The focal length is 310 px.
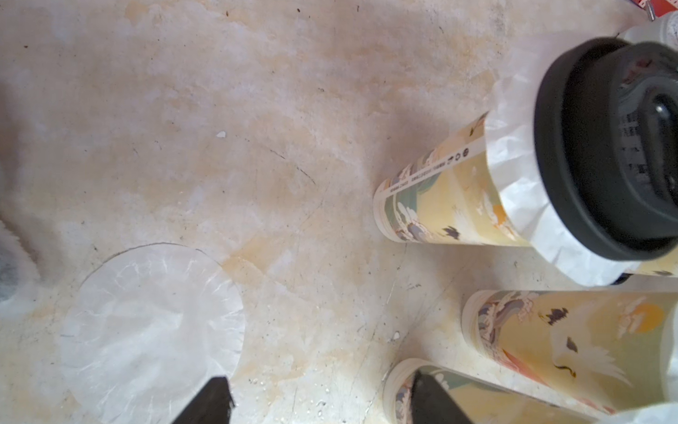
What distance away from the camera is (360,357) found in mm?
268

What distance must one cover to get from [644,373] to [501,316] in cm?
10.2

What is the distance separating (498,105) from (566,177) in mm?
38

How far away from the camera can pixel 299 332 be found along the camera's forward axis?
0.25m

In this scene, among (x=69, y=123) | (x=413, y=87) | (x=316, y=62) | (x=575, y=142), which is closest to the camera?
(x=575, y=142)

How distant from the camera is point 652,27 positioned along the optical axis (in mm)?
428

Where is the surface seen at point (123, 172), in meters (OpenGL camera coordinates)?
(-0.159, 0.027, -0.219)

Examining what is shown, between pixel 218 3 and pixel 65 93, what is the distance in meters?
0.14

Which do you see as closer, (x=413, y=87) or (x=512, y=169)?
(x=512, y=169)

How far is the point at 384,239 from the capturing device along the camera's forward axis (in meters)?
0.29

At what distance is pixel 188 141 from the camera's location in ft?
0.79

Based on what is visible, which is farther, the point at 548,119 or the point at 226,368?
the point at 226,368

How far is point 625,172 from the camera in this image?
114 millimetres

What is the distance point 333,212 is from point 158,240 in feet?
0.46

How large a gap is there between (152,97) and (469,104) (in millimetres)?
310

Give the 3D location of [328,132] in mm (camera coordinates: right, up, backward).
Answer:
(-10, 68, -285)

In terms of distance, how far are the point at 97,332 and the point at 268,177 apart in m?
0.16

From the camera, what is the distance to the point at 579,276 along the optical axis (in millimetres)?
132

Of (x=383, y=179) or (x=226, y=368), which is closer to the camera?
(x=226, y=368)

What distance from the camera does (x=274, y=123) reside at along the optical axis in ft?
0.88

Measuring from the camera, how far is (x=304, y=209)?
0.877ft

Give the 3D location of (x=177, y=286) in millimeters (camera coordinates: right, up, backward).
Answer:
(-119, -52, -222)

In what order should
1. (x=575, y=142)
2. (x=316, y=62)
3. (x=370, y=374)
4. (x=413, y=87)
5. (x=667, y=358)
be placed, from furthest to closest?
1. (x=413, y=87)
2. (x=316, y=62)
3. (x=370, y=374)
4. (x=667, y=358)
5. (x=575, y=142)
